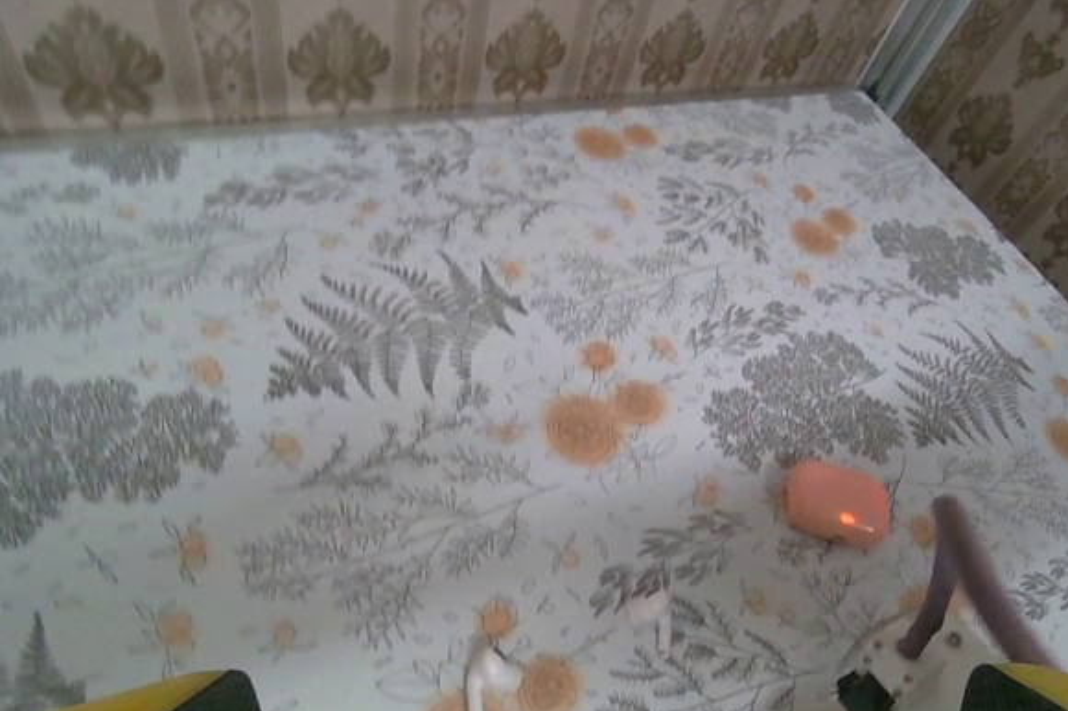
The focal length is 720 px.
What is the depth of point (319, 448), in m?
0.351
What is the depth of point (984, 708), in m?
0.089
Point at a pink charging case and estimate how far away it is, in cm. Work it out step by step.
Position in the image: (840, 503)
Endpoints: (785, 490), (890, 518)
Apparent size = sqrt((890 - 785)^2 + (518 - 490)^2) = 109 px
Actual size: about 6.1 cm
Distance from the camera = focal length * actual size / apparent size = 720 * 6.1 / 109 = 40.3 cm
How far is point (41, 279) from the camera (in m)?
0.360
